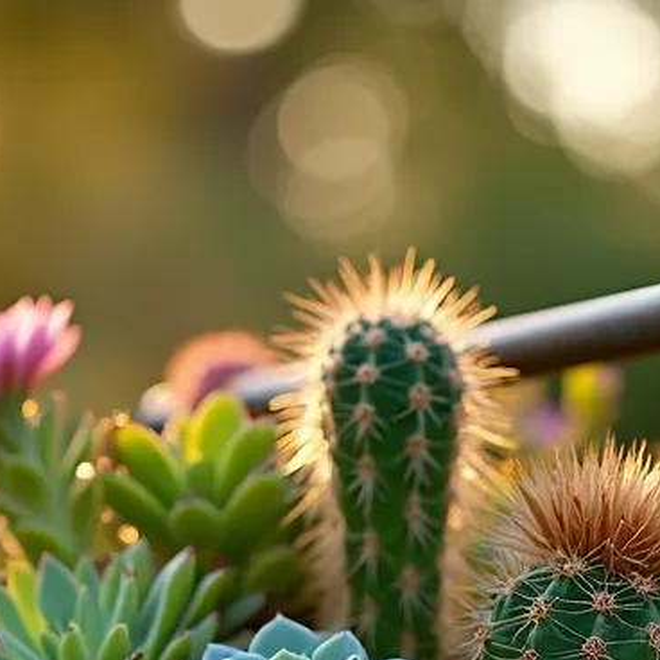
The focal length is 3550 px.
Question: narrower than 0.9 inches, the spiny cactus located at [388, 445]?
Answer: No

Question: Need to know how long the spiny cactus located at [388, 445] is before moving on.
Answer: 3.8 inches

